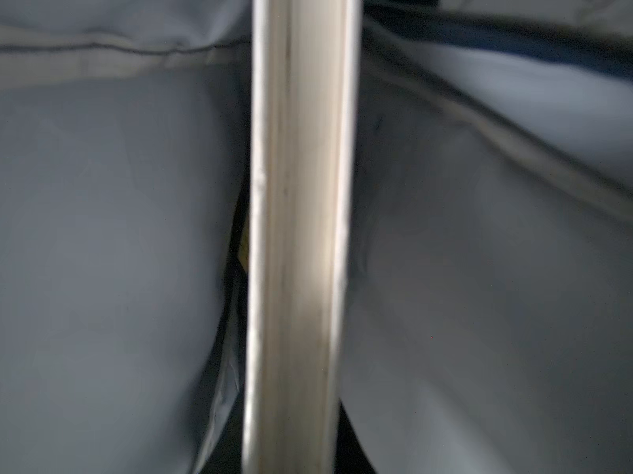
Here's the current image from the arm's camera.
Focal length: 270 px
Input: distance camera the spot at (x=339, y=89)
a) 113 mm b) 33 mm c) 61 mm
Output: c
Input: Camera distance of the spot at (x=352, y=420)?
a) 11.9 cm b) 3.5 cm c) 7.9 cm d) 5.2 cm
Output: c
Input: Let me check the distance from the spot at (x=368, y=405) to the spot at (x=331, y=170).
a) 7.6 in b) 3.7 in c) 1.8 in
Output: a
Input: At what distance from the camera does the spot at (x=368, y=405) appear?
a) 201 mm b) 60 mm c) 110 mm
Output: a
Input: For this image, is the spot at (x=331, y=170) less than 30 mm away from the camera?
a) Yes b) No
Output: b
